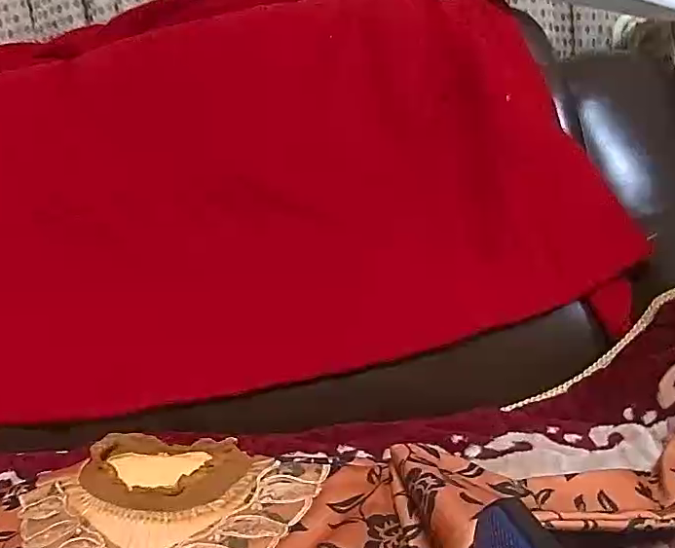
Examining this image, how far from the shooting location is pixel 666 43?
0.874m

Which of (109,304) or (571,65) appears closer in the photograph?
(109,304)

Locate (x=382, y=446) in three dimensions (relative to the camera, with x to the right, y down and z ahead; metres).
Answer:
(0.046, 0.164, 0.560)

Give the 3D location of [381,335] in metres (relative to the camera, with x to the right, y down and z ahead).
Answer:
(0.048, 0.065, 0.645)

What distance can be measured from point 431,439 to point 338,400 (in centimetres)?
11.1

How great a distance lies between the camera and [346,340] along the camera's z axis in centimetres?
64.6

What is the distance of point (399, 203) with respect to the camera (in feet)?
2.301

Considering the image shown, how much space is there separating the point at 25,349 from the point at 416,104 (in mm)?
567

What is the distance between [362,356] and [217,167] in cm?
28.5

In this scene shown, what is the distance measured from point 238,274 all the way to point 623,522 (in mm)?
481

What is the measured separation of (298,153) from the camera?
708 millimetres

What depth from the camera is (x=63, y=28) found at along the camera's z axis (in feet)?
2.959

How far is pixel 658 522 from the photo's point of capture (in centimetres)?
38.7

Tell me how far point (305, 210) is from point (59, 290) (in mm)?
315

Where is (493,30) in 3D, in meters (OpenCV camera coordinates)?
(0.228, -0.337, 0.773)

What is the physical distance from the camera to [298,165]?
706 mm

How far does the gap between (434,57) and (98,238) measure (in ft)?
1.597

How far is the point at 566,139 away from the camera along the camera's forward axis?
72.4 cm

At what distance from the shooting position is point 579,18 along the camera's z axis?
3.080 feet

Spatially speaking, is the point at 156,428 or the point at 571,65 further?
the point at 571,65
